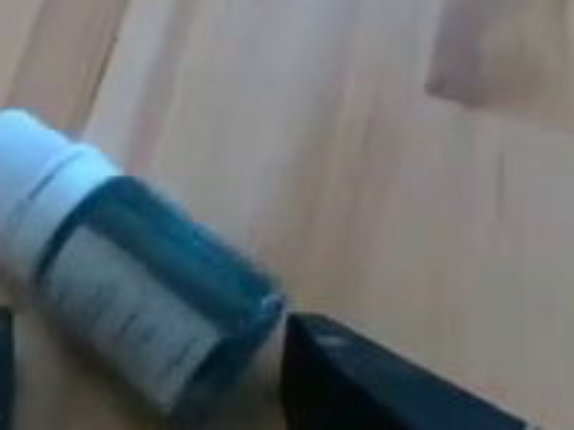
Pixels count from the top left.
(1) Depth ordering question: the dark food coloring bottle seen at [113, 269] in front of pixel [529, 304] relative to the camera?
(A) Yes
(B) No
Solution: (A) Yes
(2) Pixel [520, 339] — depth?
(A) 4.7 inches
(B) 2.2 inches
Solution: (A) 4.7 inches
(3) camera distance: pixel [12, 281] less than pixel [96, 4]?
(A) No
(B) Yes
Solution: (B) Yes
